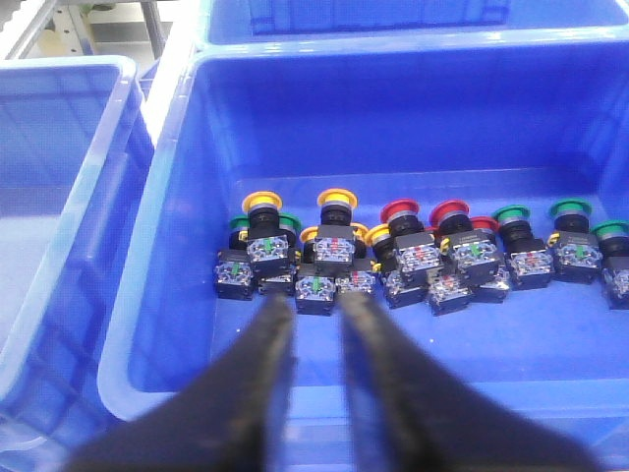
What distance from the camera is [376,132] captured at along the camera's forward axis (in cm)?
50.0

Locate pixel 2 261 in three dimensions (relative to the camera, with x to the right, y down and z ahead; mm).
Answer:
(-314, 47, 487)

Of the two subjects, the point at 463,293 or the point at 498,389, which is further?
the point at 463,293

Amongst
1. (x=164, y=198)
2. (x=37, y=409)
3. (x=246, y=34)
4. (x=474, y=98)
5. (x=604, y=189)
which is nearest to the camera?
(x=37, y=409)

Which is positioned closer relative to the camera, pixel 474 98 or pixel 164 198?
pixel 164 198

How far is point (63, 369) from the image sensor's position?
1.013ft

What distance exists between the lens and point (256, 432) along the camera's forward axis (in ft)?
0.254

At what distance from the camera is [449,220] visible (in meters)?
0.443

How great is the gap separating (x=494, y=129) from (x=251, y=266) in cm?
28.8

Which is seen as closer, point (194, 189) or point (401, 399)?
point (401, 399)

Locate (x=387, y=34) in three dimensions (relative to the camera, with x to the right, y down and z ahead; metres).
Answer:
(0.112, -0.276, 0.748)

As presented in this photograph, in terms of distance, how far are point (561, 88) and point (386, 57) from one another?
0.572 ft

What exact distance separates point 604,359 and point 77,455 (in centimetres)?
44.6

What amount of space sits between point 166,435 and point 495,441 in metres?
0.043

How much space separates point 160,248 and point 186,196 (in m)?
0.071

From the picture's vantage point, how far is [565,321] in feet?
1.402

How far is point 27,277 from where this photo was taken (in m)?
0.473

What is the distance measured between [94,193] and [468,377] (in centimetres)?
32.6

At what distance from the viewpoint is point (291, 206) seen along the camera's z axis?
0.525 m

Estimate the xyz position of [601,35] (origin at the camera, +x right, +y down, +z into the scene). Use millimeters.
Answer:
(255, -158, 431)

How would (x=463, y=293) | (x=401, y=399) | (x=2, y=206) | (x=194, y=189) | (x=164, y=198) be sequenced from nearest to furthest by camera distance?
1. (x=401, y=399)
2. (x=164, y=198)
3. (x=194, y=189)
4. (x=463, y=293)
5. (x=2, y=206)

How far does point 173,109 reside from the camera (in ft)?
1.275

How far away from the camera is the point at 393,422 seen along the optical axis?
77 millimetres
